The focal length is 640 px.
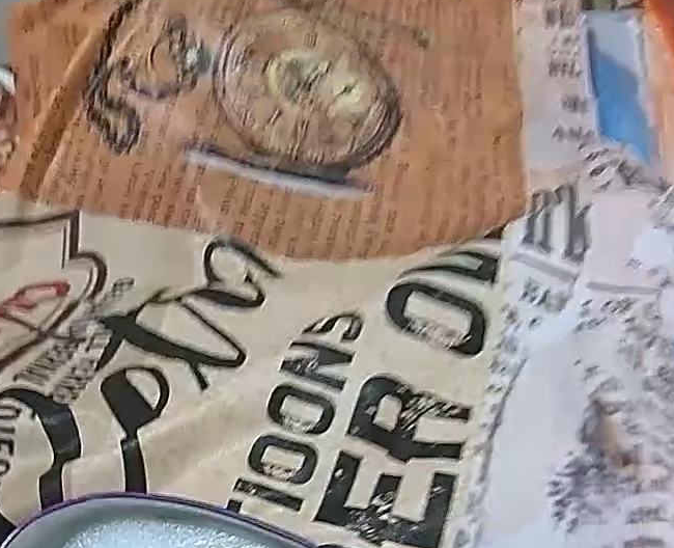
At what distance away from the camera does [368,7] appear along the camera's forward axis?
0.508 metres

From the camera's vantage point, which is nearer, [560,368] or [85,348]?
[560,368]

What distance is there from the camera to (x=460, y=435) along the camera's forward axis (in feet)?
0.700

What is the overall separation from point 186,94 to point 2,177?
13.6 centimetres

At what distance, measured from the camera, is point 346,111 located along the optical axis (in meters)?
0.442

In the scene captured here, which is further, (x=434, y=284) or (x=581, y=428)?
(x=434, y=284)

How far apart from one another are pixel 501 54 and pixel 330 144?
201 millimetres

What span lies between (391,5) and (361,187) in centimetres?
20.7

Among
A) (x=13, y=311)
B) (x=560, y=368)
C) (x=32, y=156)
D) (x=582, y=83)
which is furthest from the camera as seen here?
(x=582, y=83)

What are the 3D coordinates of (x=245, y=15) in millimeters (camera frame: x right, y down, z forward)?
(-55, -194, 447)

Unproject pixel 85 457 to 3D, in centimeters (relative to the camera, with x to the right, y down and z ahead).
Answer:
(-8.9, 6.4, 20.9)

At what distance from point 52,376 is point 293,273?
0.152 meters

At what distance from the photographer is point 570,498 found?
18.8 cm

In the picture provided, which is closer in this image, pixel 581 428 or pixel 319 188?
pixel 581 428

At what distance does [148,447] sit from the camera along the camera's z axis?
204 millimetres

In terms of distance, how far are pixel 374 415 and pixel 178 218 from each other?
217 millimetres

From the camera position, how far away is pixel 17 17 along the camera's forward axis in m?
0.447

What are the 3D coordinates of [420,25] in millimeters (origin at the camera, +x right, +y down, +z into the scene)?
(80, -212, 517)

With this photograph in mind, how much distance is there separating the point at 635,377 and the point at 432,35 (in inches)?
14.67

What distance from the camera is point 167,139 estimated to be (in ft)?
1.322

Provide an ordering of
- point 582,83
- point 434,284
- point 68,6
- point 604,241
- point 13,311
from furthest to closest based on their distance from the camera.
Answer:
point 582,83
point 68,6
point 13,311
point 604,241
point 434,284

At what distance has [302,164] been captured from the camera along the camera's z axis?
1.370 feet

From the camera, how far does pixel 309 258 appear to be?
381 millimetres
